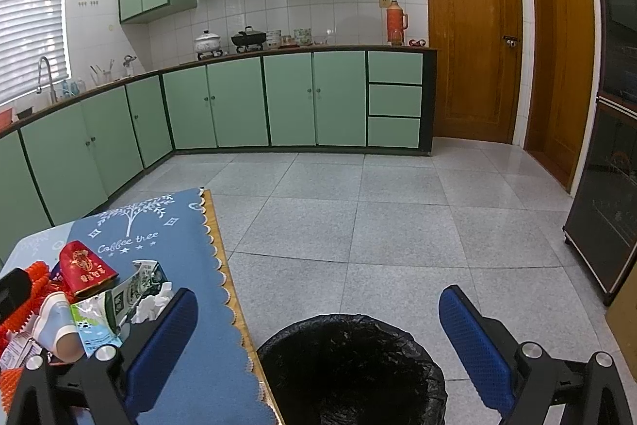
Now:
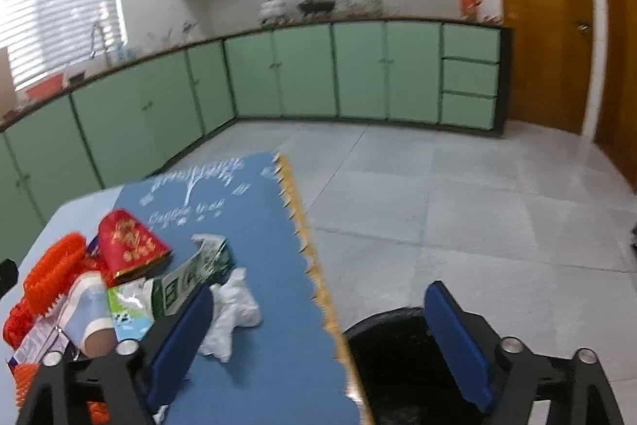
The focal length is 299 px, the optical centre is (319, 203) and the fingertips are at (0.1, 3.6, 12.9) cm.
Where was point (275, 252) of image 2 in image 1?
[196, 270]
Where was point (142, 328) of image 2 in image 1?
[98, 332]
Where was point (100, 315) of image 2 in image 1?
[66, 324]
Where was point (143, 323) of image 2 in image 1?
[100, 328]
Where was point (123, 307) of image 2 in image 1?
[83, 317]
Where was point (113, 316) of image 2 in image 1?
[76, 324]
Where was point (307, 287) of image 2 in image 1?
[222, 296]
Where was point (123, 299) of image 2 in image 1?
[83, 311]
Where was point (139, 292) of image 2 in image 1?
[95, 304]
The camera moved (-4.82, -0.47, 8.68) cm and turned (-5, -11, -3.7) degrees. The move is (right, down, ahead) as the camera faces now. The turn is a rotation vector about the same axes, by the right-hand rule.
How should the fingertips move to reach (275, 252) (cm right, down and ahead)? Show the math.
Same point in image 1: (196, 270)
Lens distortion: too large to triangulate
Depth by eye ~ 34.7 cm
Right of the camera = (x - centre x) * depth / focal length = (275 - 319) * 34.7 / 299 = -5.1 cm
Down from the camera = (y - centre y) * depth / focal length = (252 - 203) * 34.7 / 299 = 5.7 cm
Offset = (right, down, depth) - fingertips = (-5.1, 5.7, 34.7) - (0.1, 3.6, 12.9) = (-5.2, 2.1, 21.8) cm
Would the fingertips close on that exact spot? no
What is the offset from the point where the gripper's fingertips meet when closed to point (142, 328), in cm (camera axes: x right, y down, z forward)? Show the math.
Same point in image 1: (98, 332)
Lens distortion: too large to triangulate
Depth by eye ~ 22.6 cm
Right of the camera ~ -16.6 cm
Down from the camera ~ 11.7 cm
Offset = (right, down, depth) - fingertips = (-16.6, 11.7, 22.6) - (0.1, 3.6, 12.9) = (-16.7, 8.1, 9.7) cm
Would the fingertips close on that exact spot? no
